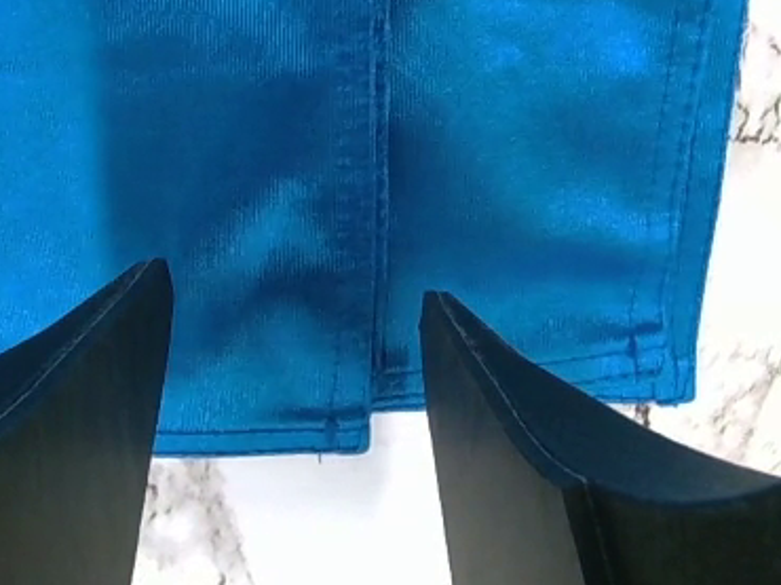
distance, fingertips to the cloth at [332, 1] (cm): 5.5
